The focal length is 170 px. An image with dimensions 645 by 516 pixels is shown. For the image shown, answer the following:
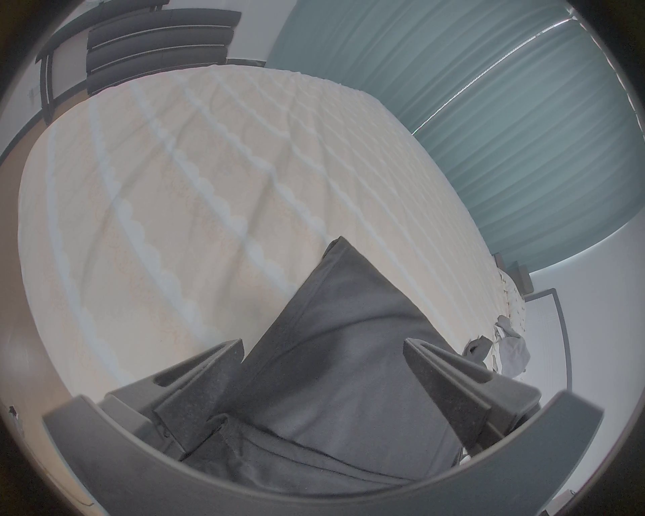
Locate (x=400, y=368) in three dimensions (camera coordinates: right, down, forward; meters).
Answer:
(0.100, 0.139, 0.188)

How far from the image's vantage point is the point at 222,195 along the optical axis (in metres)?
0.154

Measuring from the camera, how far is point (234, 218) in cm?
15.3

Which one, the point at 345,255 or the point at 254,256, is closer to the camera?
the point at 254,256

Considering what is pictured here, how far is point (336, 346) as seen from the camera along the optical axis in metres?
0.158

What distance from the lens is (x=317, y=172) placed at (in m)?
0.237

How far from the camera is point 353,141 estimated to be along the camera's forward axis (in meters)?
0.349

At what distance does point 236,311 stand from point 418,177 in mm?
613

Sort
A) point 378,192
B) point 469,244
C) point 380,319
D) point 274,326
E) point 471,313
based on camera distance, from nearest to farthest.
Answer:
1. point 274,326
2. point 380,319
3. point 378,192
4. point 471,313
5. point 469,244

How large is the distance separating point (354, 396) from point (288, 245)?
170 millimetres

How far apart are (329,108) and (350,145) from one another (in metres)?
0.161

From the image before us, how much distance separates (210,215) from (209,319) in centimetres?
9.1

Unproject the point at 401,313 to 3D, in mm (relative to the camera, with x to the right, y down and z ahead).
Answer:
(107, 74, 215)

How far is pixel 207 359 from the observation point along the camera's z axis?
63 mm

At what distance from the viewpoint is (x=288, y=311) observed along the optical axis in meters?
0.148

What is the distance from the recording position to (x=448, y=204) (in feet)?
2.025

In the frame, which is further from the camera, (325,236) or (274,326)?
(325,236)

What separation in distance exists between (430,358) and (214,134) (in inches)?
11.80

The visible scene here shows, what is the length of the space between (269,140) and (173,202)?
16.0 centimetres

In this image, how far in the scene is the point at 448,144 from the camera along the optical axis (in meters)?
0.969

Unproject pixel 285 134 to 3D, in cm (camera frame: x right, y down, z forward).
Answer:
(-5.8, -19.7, 23.7)

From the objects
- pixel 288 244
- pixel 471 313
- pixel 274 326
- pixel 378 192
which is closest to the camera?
pixel 274 326

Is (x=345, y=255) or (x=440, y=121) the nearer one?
(x=345, y=255)
